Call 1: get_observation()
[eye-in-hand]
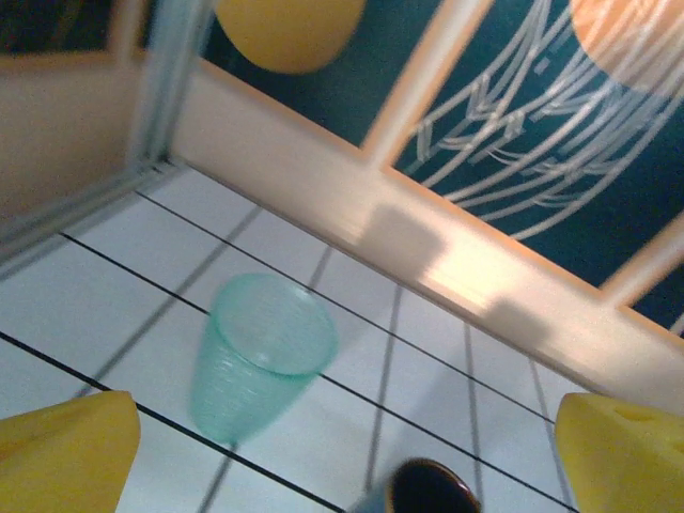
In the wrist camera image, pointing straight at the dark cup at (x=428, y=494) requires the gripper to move down.
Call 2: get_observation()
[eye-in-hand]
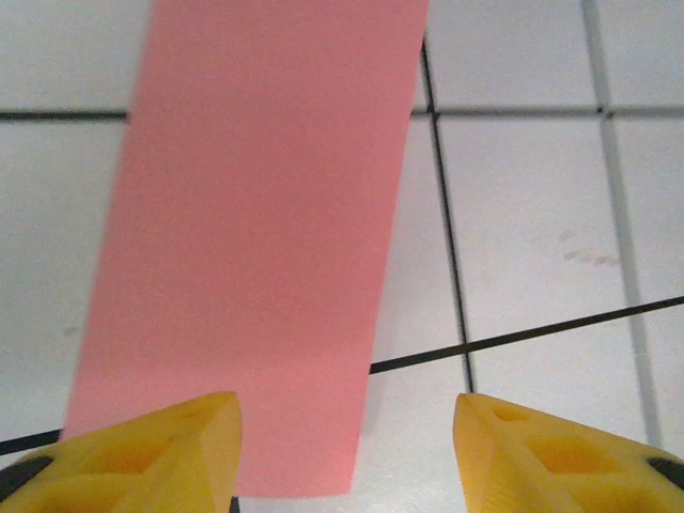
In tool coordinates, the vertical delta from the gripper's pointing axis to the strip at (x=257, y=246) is 0.8 centimetres up.
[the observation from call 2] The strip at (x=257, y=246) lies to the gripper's left.
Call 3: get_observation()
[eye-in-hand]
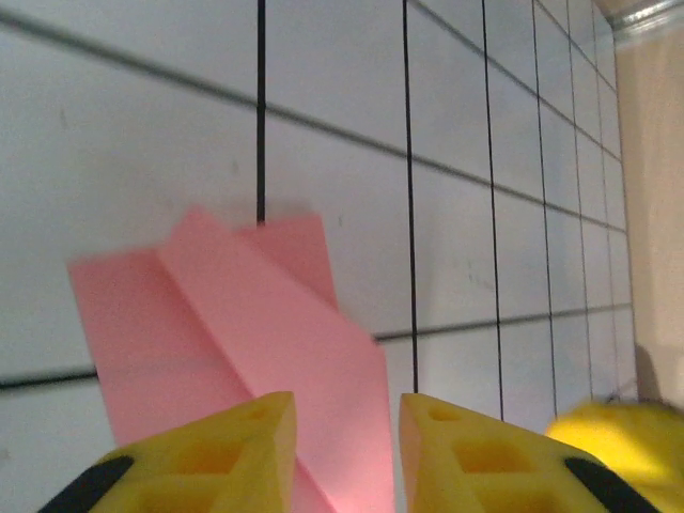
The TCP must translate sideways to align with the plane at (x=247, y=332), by 3.6 centimetres to the left.
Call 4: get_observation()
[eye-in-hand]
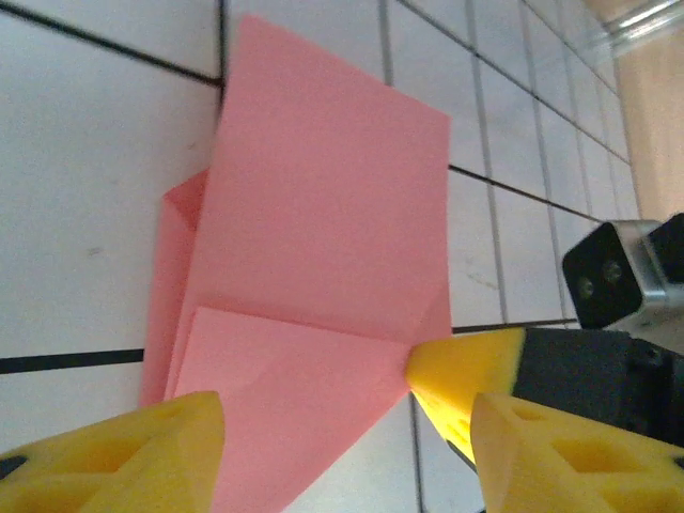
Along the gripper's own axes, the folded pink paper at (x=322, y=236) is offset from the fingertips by 0.9 centimetres to the left, 0.3 centimetres up and 9.1 centimetres forward.
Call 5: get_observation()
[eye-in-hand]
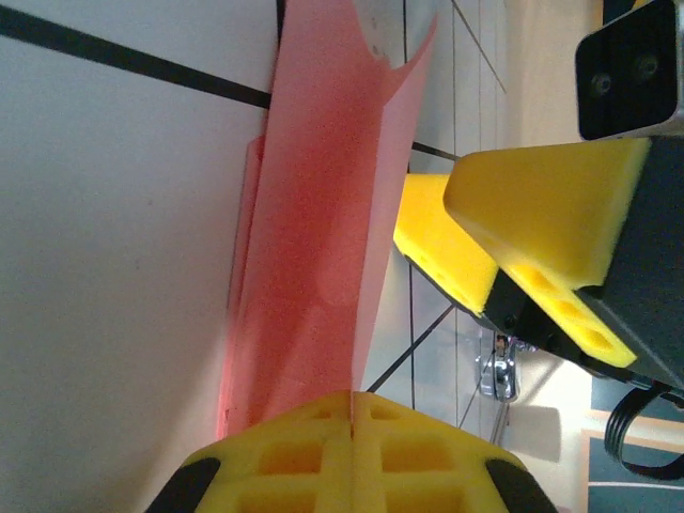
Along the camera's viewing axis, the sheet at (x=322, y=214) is 12.4 centimetres out.
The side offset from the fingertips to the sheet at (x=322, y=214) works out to 0.7 centimetres to the left.
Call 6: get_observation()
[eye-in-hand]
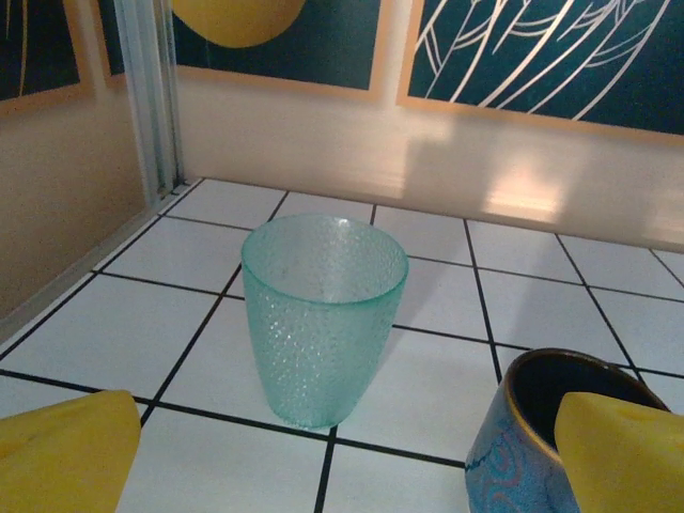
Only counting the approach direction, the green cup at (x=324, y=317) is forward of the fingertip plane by 7.1 centimetres.
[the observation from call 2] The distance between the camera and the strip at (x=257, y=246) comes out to 15.3 centimetres.
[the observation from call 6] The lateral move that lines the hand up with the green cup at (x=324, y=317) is 0.8 centimetres to the left.
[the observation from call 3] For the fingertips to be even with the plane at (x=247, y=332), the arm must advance 6.0 centimetres.
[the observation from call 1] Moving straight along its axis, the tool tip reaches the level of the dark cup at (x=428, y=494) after 9.2 centimetres.
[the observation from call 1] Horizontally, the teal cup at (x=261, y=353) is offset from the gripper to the left.
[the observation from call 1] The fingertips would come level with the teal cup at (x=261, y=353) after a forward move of 15.2 centimetres.
